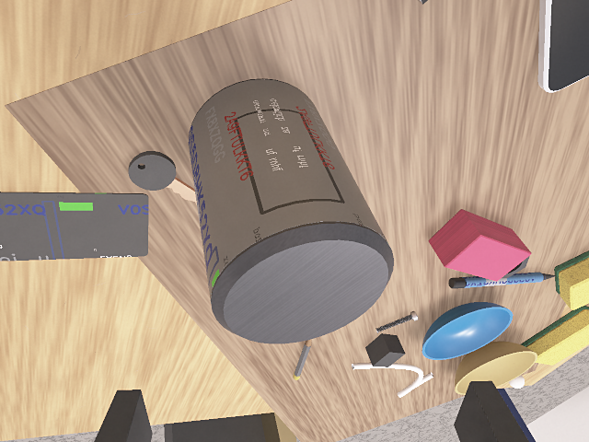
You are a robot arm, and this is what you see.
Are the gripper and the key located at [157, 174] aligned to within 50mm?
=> No.
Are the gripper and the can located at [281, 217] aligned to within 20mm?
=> No.
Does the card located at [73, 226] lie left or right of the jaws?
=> Left.
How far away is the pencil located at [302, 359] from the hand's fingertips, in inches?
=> 12.9in.
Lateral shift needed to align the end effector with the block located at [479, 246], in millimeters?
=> Right by 144mm.
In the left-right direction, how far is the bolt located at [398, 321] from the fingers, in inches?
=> Right by 4.4in.
